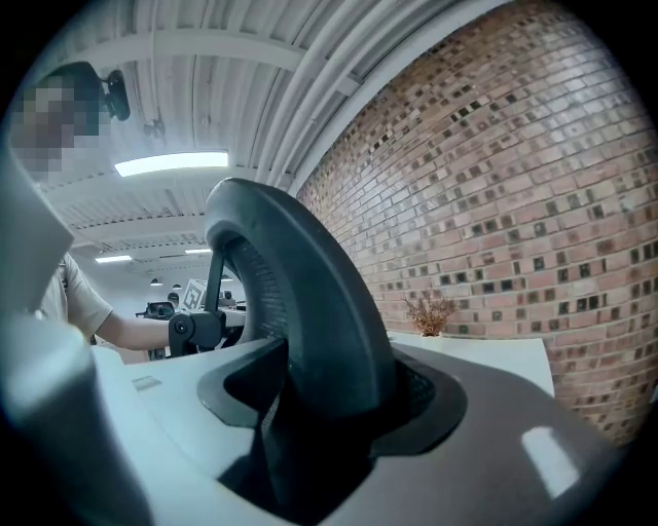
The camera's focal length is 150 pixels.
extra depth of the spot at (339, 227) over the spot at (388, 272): 36.3 centimeters.
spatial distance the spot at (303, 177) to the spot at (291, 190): 44.5 centimeters.
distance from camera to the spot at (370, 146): 91.8 centimeters.
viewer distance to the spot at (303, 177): 175.9 centimeters.
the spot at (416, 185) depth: 70.5 centimeters.
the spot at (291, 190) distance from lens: 213.0 centimeters.
